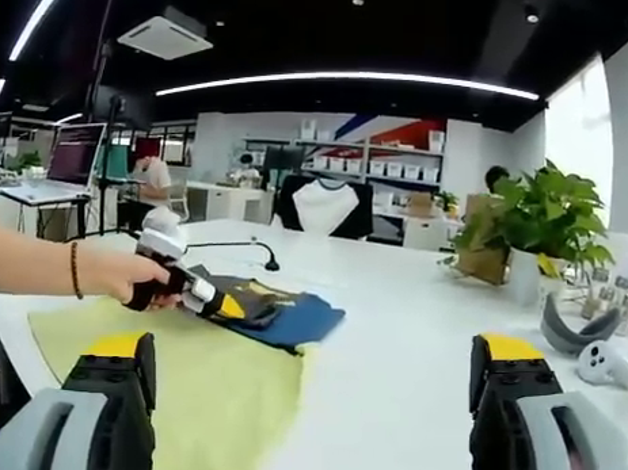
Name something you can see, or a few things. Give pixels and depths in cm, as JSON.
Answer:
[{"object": "yellow-green template", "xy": [187, 379], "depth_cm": 26.2}, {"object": "white table", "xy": [426, 359], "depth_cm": 35.8}]

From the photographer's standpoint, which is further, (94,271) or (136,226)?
(136,226)

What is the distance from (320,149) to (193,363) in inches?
211.16

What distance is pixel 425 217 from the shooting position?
2907mm

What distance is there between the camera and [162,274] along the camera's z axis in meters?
0.33

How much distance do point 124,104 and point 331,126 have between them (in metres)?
4.16

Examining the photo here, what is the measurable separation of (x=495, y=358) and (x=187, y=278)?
1.155ft

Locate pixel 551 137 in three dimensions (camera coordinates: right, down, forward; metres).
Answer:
(3.325, -1.259, 2.785)

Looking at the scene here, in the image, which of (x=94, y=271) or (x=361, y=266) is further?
(x=361, y=266)

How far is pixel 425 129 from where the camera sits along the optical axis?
4.80 metres

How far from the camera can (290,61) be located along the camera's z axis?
3.54 m

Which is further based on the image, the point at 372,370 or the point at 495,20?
the point at 495,20

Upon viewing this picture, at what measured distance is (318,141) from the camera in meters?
5.33

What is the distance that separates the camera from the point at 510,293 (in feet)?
2.01

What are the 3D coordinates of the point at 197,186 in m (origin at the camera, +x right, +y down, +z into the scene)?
(-1.656, -0.671, 3.785)

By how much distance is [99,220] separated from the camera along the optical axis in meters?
1.69

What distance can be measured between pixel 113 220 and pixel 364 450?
2.59 meters

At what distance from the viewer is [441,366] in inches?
13.33
